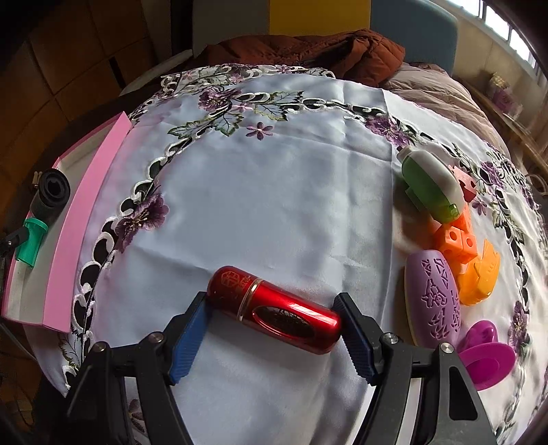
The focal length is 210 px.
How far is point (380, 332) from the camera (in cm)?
7.7
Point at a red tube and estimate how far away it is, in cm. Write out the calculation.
Position in the image: (257, 303)
Edges: (263, 333), (283, 289)
Size in the image = √((283 − 263)² + (333 − 289)²) = 48 px
Real size ≈ 2.4 cm
Distance from the camera = focal length × real size / size in the image = 210 × 2.4 / 48 = 10.5 cm
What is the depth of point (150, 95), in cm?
29.8
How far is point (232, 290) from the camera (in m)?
0.10
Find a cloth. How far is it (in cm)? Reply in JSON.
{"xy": [265, 170], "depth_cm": 16.6}
